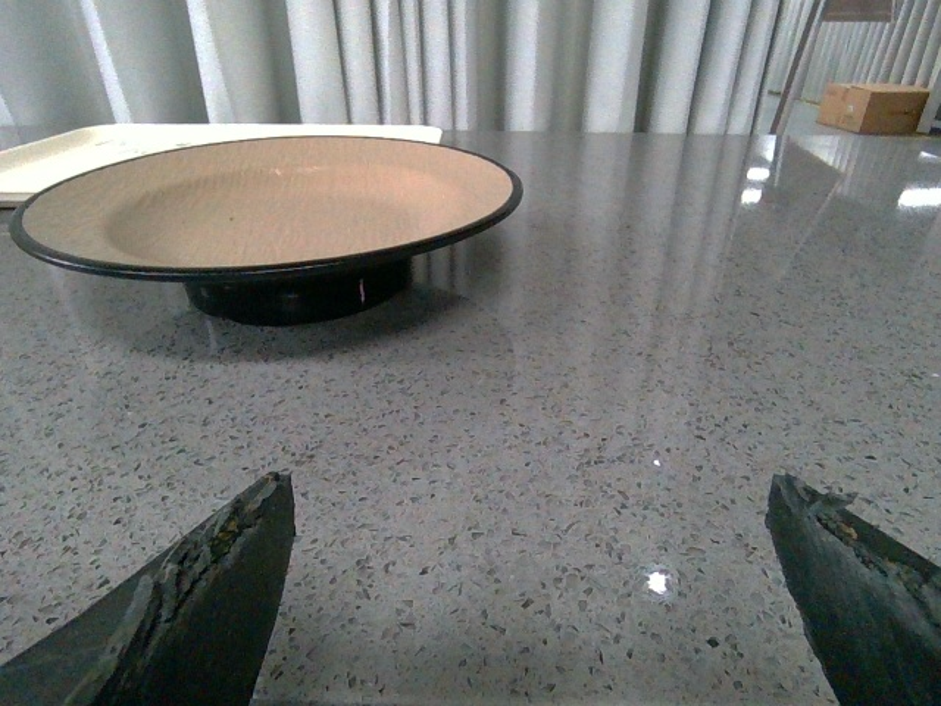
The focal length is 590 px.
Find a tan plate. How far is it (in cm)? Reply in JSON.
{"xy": [269, 206], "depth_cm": 33.0}
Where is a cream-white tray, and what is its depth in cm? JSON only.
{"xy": [37, 165], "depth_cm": 49.9}
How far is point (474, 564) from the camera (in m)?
0.144
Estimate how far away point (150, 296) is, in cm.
27.9
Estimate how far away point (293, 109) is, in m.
0.705
